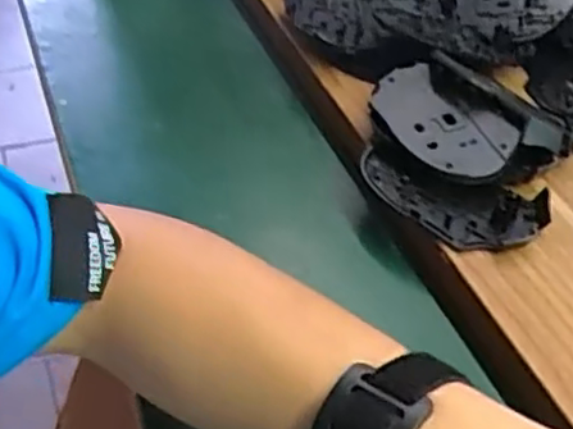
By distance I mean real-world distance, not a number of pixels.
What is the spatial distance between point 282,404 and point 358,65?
312 millimetres

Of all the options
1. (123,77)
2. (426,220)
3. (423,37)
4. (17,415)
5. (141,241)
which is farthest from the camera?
(17,415)

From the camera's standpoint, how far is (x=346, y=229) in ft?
1.692

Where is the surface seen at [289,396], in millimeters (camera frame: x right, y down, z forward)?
(1, 70, 327)

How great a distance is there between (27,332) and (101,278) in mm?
36

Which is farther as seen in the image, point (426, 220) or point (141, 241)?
point (426, 220)

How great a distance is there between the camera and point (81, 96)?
62.3cm

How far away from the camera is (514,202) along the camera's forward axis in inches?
19.27

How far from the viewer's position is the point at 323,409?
0.316m

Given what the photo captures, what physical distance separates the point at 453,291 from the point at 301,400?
0.570 feet

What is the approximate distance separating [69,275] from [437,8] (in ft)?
1.305

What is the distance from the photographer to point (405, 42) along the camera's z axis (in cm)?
58.2

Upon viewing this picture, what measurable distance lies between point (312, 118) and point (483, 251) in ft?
0.606

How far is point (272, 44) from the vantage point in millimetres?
650

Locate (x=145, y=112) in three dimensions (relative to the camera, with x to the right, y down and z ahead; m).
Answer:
(-0.099, -0.073, 0.609)

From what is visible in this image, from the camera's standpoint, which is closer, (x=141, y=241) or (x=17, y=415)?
(x=141, y=241)

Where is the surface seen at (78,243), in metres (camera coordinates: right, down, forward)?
(-0.085, 0.012, 0.358)

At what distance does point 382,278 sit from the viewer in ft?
1.651

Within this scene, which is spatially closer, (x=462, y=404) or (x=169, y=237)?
(x=462, y=404)

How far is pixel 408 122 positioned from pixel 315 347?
232 millimetres

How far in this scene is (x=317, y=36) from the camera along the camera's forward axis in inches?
23.70

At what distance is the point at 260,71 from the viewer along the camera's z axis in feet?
2.085

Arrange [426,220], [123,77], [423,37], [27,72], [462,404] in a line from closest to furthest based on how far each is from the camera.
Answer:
[462,404]
[426,220]
[423,37]
[123,77]
[27,72]
